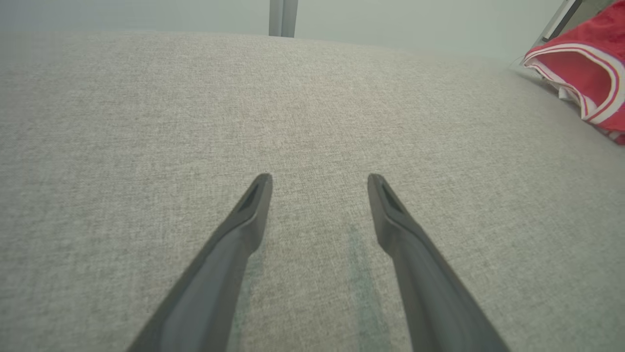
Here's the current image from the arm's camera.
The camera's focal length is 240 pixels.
sensor-to-point at [518, 127] distance	9.1 inches.
the point at [515, 79] depth from viewpoint	14.2 inches.
the point at [166, 206] distance to camera	4.5 inches.
the point at [204, 287] depth from viewpoint	2.3 inches.
